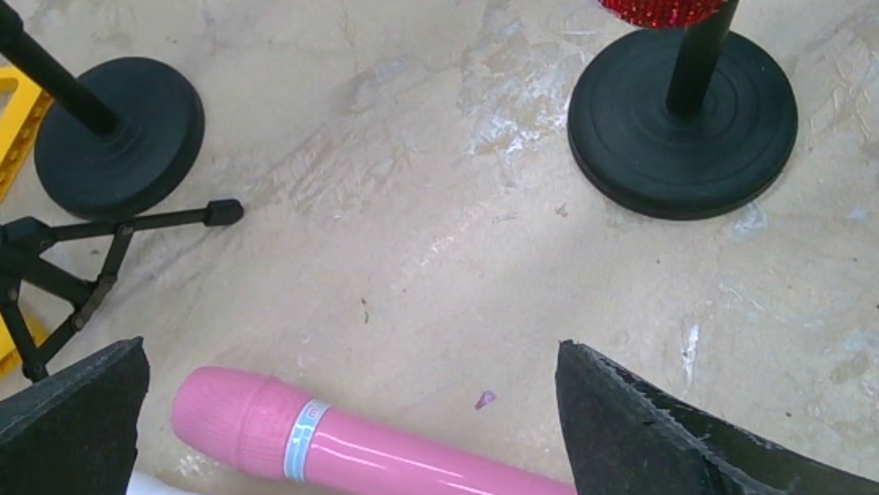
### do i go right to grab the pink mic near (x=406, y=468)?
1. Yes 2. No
1

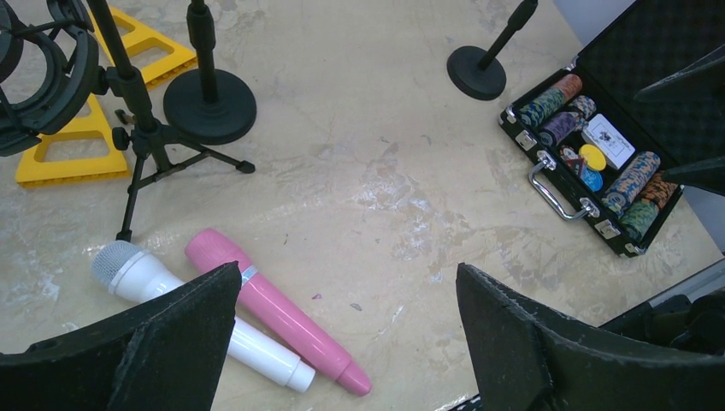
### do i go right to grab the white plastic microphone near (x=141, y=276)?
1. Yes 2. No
2

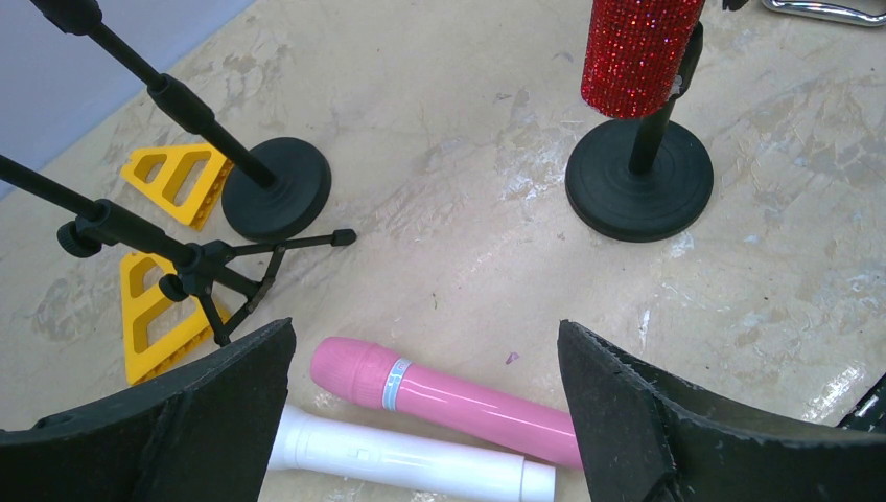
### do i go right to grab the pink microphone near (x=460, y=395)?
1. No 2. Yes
2

